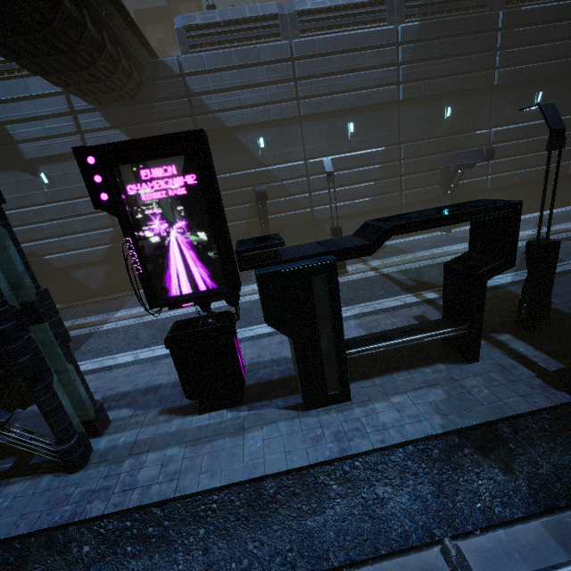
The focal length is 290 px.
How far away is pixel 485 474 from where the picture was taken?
527 cm

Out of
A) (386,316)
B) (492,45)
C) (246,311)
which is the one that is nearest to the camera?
(386,316)

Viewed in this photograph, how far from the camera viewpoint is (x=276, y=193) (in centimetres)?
1761

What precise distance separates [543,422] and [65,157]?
22.3 m

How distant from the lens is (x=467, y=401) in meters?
6.05

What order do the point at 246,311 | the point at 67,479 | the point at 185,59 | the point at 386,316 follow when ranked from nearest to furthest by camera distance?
the point at 67,479, the point at 386,316, the point at 246,311, the point at 185,59

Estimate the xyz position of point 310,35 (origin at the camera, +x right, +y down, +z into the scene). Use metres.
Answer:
(1.40, -13.76, 15.70)

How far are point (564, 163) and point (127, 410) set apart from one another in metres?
28.4

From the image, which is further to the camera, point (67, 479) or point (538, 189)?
point (538, 189)

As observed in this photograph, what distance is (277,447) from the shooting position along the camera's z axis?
574 centimetres

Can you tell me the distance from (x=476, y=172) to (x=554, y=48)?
771 cm

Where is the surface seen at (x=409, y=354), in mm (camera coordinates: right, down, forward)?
(3402, 1890, 7805)

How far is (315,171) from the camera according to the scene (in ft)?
57.4

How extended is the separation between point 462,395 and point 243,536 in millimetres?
5142

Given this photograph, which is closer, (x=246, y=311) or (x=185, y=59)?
(x=246, y=311)

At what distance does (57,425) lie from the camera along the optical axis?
5.68m

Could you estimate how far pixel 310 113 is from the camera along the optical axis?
16.5 m

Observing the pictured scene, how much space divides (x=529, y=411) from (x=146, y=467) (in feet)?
25.2

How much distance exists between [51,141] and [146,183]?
15.2 meters

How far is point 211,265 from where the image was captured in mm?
6020

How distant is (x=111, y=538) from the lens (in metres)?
5.00

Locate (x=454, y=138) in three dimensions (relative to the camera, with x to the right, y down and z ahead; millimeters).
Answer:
(10613, -9213, 17922)
